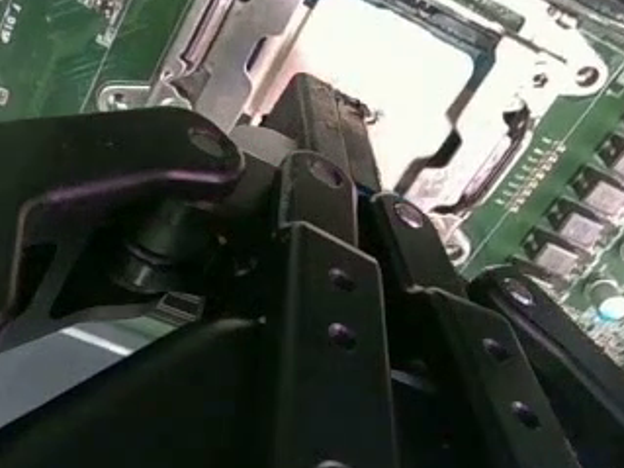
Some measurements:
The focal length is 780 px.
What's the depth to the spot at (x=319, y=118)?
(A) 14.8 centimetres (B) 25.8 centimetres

(A)

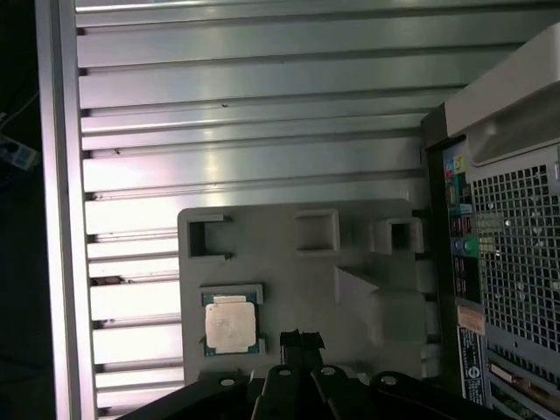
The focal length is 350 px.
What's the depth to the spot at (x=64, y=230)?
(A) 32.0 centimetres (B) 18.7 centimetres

(A)

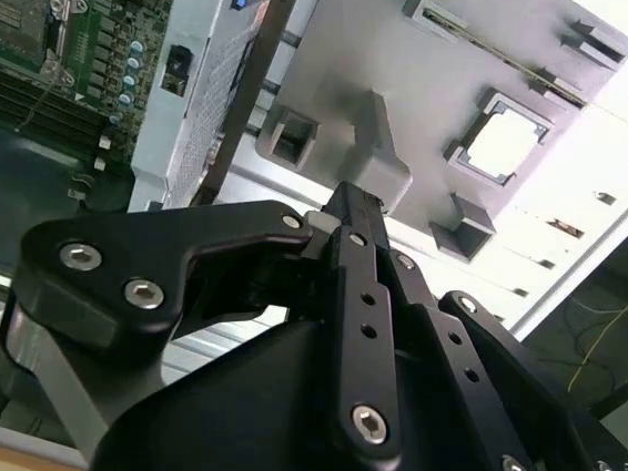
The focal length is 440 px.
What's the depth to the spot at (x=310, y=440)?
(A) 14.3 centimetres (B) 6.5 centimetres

(B)

